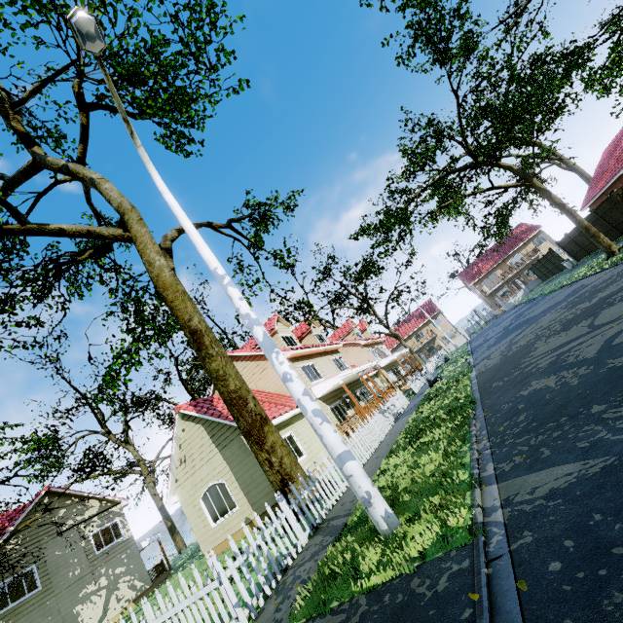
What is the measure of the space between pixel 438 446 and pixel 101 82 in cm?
2010

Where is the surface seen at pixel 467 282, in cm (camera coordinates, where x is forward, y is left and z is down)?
(5450, -2734, -502)

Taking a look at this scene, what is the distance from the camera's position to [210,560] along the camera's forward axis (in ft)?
16.3

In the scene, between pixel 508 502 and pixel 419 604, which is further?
pixel 508 502

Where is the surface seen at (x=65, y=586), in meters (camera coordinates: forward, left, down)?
(18.97, 14.97, 16.75)

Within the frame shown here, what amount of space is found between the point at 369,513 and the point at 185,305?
9.18m

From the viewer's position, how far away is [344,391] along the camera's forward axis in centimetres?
2120

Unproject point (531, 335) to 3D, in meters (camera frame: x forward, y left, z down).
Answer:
(11.45, -8.07, 0.88)

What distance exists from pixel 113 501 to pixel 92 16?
29.2m

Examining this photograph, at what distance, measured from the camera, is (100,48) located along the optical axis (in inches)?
202

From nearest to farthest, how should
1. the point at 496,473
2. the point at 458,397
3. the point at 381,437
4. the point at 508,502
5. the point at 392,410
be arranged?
the point at 508,502
the point at 496,473
the point at 458,397
the point at 381,437
the point at 392,410

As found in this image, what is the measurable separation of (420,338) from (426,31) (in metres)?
48.4

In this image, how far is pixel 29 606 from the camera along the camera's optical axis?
17.5 m

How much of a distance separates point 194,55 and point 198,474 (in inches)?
803

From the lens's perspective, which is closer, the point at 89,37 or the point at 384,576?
the point at 384,576

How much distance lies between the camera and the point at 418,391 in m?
21.3

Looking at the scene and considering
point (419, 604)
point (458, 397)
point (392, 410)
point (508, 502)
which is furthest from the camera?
point (392, 410)

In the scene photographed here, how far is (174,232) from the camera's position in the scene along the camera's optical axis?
14.8m

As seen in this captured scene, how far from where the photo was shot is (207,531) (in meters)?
14.6

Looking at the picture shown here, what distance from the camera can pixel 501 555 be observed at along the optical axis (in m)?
2.61

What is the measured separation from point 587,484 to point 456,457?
2.67 meters

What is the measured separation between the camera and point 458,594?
2.51 meters

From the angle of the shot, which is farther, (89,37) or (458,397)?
(458,397)
